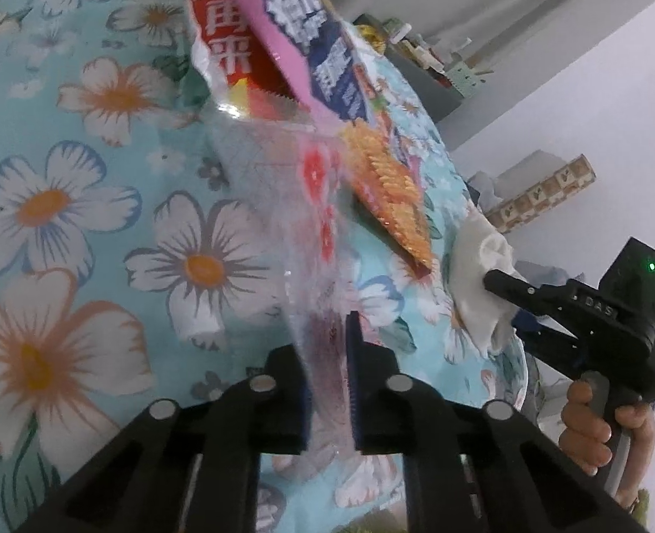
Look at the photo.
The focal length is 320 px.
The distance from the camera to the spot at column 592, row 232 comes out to 1.3 m.
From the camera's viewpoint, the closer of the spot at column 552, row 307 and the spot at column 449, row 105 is the spot at column 552, row 307.
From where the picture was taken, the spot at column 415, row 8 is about 1.0 m away.
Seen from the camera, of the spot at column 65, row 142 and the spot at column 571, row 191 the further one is the spot at column 571, row 191.
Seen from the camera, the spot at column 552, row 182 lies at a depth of 1.4 m.
